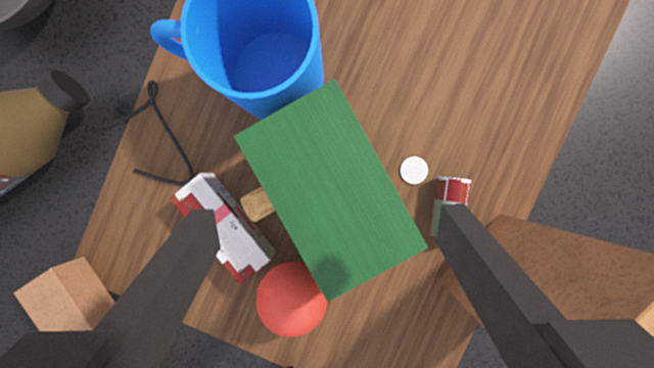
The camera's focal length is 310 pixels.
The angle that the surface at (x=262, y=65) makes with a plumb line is 90 degrees.
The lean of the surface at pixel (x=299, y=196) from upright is 90 degrees.
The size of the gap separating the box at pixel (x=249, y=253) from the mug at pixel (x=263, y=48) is 63 millimeters.
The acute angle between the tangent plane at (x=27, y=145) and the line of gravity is 23 degrees.
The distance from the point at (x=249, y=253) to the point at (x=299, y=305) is 60 millimeters.
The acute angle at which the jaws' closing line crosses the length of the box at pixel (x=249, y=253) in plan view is 53 degrees.
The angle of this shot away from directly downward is 3 degrees.
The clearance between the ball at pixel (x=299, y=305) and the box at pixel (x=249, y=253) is 6 millimeters.
